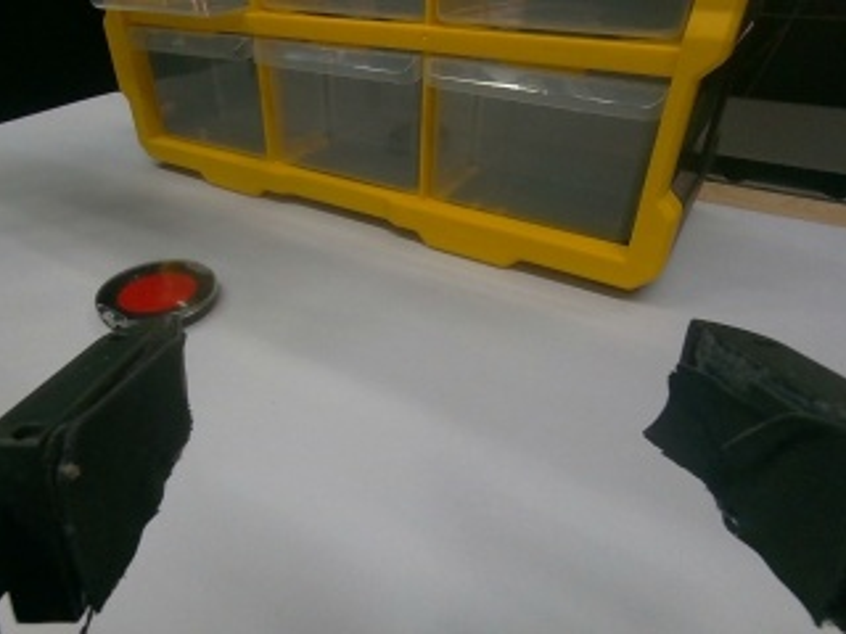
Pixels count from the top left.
Q1. Please compute the straight-line distance between the yellow drawer organizer seen at (479, 128) and the round red-centred disc seen at (170, 286). In cm, please. Number only.
A1. 18.3

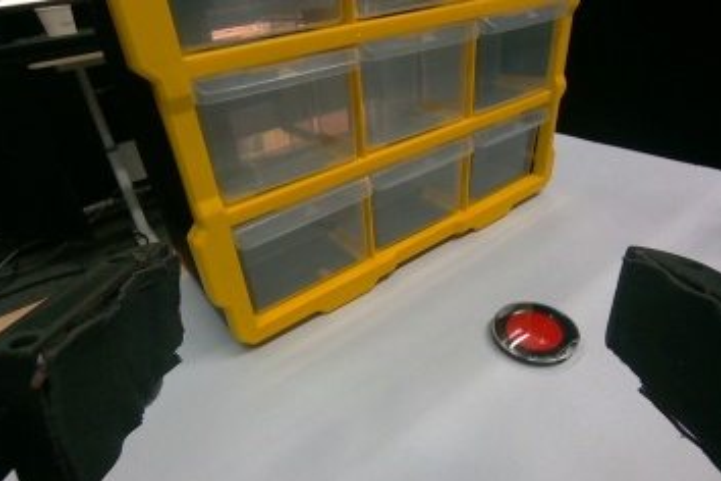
Q2. Please compute the straight-line distance between the yellow drawer organizer seen at (359, 125) and the red disc seen at (534, 331). In cm, please. Number only.
A2. 20.1

